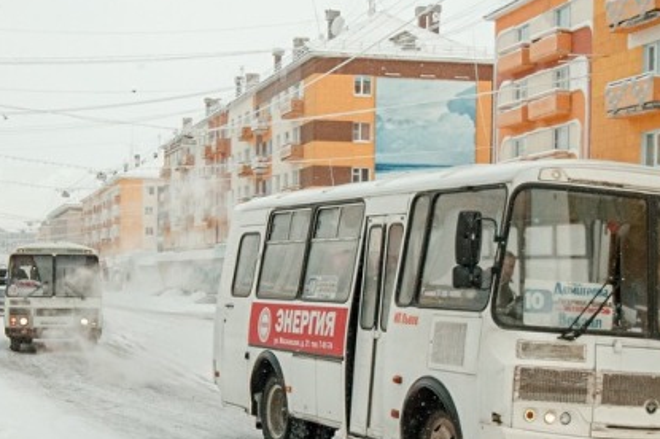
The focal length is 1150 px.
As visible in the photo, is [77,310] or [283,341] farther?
[77,310]

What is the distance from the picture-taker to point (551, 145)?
48.3 m

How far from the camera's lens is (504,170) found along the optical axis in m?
8.94

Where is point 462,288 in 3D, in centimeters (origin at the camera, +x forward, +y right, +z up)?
(899, 102, -54)

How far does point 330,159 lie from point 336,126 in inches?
82.3

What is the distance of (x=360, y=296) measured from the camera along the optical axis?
35.6 feet

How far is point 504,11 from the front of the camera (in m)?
53.1

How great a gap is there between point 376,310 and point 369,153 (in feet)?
198

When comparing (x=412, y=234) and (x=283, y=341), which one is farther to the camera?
(x=283, y=341)

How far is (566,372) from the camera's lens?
27.5ft

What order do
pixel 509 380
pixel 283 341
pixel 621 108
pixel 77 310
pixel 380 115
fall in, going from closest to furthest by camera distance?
pixel 509 380
pixel 283 341
pixel 77 310
pixel 621 108
pixel 380 115

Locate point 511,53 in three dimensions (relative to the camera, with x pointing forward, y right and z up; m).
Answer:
(51.05, 7.88, 7.23)

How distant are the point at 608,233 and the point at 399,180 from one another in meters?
2.43

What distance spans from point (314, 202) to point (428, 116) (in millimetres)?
59399

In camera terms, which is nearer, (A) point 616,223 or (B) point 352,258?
(A) point 616,223

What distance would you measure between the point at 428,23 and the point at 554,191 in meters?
71.2

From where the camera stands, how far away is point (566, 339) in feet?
27.6

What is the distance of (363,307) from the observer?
10.8m

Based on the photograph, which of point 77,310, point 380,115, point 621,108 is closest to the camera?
point 77,310

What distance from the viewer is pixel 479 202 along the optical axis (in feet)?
30.2

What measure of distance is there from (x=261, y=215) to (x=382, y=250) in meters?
3.17

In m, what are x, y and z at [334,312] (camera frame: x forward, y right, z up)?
(11.16, 0.05, -0.90)

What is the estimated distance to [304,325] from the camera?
11795mm
